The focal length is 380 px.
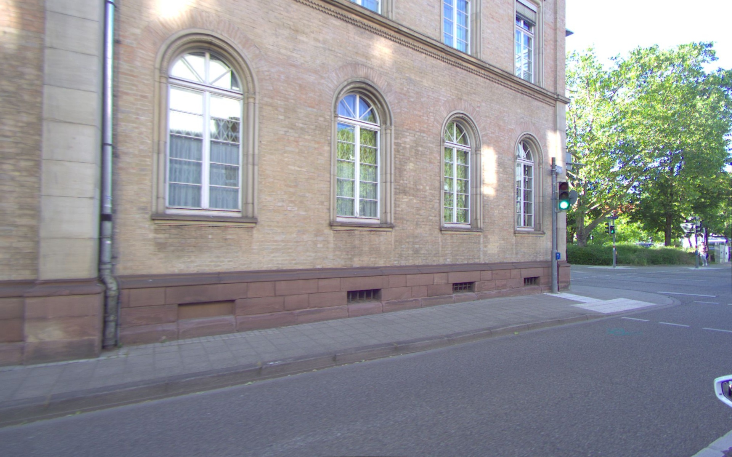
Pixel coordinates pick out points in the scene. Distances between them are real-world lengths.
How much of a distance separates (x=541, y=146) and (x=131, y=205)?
433 inches

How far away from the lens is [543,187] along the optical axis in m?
11.7

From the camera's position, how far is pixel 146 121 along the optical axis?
5498 millimetres

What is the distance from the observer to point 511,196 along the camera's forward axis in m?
10.7

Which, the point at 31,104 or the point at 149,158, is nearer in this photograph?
the point at 31,104

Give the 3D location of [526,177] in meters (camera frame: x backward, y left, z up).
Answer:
(-11.88, -5.00, 1.63)

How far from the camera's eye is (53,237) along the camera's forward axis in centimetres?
458

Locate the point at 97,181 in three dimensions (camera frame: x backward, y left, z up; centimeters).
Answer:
(-511, 369, 65)

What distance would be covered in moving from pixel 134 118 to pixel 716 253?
42570 millimetres

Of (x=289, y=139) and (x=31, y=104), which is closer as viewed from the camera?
(x=31, y=104)

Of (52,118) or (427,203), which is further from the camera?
(427,203)

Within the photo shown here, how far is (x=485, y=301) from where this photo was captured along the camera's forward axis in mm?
8925

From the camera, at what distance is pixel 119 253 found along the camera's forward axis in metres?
5.27

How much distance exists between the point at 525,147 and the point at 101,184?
10787 mm

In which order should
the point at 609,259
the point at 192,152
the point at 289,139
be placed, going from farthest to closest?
the point at 609,259 → the point at 289,139 → the point at 192,152

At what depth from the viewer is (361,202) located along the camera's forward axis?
26.8 feet

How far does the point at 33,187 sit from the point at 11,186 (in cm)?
21

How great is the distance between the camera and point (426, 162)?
8.74m

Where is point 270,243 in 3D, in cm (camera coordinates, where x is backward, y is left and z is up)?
(-654, 171, -21)

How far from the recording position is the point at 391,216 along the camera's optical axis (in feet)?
26.6

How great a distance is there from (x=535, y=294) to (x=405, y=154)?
547 centimetres

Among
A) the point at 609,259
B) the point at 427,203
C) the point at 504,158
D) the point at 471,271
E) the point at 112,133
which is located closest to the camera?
the point at 112,133

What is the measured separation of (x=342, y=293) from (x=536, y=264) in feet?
22.2
